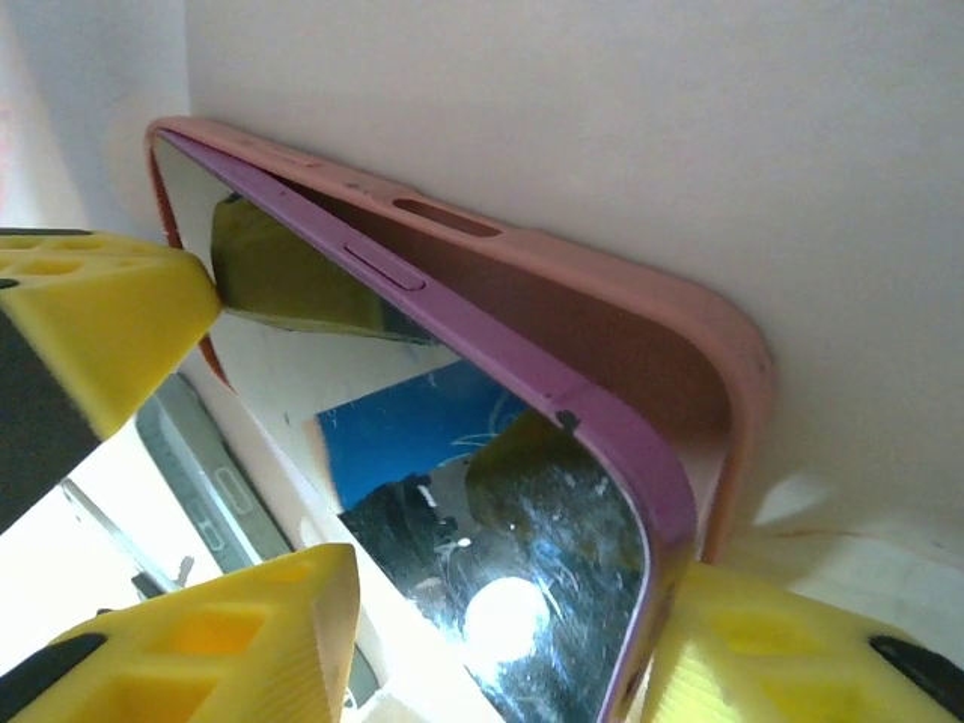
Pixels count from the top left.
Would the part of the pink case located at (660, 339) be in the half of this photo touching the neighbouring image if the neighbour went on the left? no
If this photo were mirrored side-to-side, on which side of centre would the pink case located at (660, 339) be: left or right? left
